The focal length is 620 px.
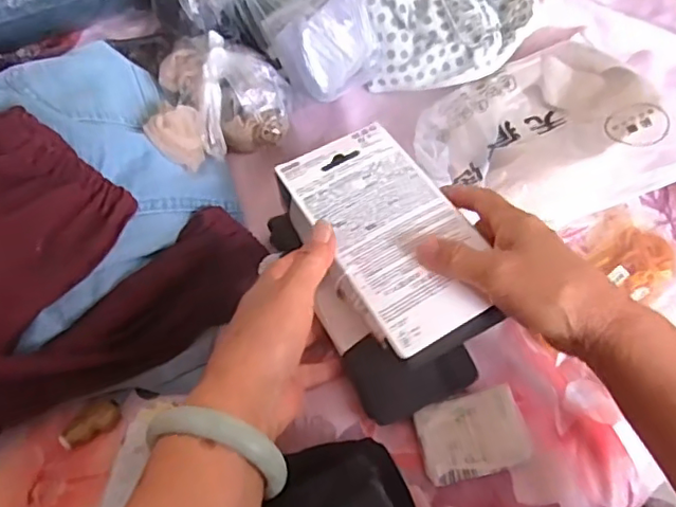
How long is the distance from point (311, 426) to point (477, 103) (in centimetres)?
31.6

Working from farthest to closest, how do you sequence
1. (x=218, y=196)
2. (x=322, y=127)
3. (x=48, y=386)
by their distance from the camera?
1. (x=322, y=127)
2. (x=218, y=196)
3. (x=48, y=386)

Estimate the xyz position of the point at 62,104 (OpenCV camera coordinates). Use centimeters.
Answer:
(-21.1, -11.4, 48.1)

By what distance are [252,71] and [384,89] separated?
13.4 cm

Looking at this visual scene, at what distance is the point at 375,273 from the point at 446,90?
0.835 feet

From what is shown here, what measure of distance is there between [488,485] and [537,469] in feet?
0.119

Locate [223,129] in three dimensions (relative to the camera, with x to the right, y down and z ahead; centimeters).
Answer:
(-9.8, -10.7, 54.0)

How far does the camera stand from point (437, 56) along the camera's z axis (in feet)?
1.845

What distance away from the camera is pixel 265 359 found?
1.098ft

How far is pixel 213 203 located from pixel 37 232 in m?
0.132

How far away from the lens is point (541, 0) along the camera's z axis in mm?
609

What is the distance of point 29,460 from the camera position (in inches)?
16.81

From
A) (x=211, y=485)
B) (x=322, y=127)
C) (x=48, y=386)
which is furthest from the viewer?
(x=322, y=127)

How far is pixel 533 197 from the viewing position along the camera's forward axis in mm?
495

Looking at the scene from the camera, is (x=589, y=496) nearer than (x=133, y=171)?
Yes

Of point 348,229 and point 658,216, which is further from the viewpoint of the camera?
point 658,216

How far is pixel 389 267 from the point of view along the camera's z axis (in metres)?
0.409

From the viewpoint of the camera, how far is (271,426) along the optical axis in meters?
0.344

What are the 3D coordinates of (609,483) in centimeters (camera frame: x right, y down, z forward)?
(19.2, 16.2, 42.6)

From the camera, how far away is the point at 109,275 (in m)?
0.458

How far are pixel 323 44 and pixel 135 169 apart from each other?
185 millimetres

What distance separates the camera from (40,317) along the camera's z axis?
43.5 cm

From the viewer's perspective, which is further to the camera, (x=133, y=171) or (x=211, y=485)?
(x=133, y=171)
